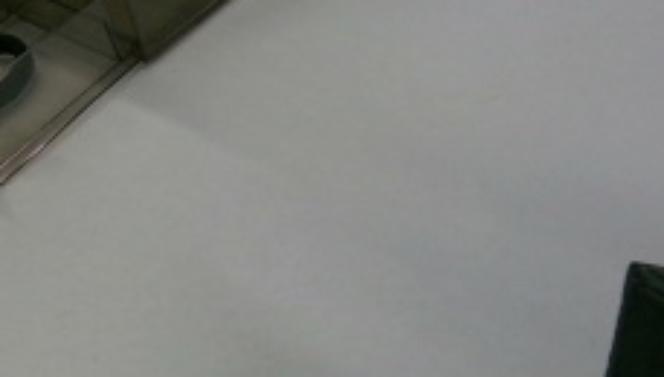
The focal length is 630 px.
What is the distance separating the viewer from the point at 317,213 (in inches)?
7.14

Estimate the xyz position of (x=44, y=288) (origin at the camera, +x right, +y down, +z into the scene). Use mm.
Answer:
(-82, 28, 168)

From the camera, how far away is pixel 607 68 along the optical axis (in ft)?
0.702

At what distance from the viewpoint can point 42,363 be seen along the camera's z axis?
0.499 ft

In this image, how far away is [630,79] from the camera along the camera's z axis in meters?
0.210

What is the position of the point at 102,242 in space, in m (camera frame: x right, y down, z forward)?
(-0.068, 0.016, 0.179)

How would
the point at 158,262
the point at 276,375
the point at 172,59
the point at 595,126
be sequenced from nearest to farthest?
the point at 276,375
the point at 158,262
the point at 595,126
the point at 172,59

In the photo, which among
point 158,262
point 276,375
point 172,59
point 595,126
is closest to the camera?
point 276,375

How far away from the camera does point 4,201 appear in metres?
0.192

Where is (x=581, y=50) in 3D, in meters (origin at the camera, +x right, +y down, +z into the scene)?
(0.079, -0.044, 0.221)

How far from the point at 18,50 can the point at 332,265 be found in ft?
0.546

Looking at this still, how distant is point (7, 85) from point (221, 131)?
8.5 centimetres

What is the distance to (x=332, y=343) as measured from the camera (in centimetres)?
15.3

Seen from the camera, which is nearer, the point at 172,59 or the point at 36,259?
the point at 36,259

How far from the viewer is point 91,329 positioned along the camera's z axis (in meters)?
0.159

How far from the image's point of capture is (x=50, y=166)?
202 millimetres

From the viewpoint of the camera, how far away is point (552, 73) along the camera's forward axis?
0.701ft

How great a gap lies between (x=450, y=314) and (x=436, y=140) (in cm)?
6.0

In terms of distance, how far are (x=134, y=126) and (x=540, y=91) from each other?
0.131 m

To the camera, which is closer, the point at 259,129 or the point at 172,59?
the point at 259,129

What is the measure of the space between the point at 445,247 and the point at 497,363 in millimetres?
34

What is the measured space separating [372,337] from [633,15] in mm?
150

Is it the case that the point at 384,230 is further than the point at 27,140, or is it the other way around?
the point at 27,140
